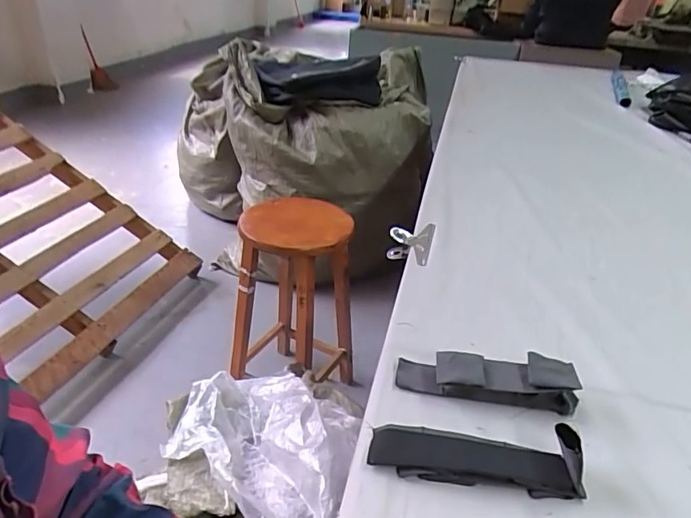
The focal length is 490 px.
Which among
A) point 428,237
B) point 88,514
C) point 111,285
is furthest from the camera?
point 111,285

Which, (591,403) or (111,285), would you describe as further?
(111,285)

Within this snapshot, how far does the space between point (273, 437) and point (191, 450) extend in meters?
0.145

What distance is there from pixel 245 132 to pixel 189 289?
0.656 meters

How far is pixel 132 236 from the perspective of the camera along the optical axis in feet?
6.575

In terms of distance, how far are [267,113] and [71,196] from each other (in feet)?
2.762

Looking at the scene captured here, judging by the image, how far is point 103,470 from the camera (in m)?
0.335

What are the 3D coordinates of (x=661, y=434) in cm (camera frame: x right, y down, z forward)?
(32.9, 18.2, 51.4)

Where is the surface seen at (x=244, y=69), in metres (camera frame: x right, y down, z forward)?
(-0.385, -0.723, 1.883)

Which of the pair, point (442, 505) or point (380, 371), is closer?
point (442, 505)

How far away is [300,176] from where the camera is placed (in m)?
1.782

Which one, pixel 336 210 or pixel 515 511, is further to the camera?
pixel 336 210

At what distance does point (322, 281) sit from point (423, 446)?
152.4 cm

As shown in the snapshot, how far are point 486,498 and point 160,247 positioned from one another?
179.8 centimetres

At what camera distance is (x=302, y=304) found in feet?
4.063

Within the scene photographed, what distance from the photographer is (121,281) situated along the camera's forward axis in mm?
1766

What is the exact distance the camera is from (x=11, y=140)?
1950 mm

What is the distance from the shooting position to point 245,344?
53.84 inches

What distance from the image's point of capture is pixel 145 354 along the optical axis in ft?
5.640

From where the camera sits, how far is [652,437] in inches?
20.13

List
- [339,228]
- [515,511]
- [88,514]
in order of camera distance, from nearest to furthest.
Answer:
[88,514] < [515,511] < [339,228]

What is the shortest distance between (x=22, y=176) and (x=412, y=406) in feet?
5.813

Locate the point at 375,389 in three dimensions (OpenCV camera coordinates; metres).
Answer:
(0.033, 0.145, 0.548)
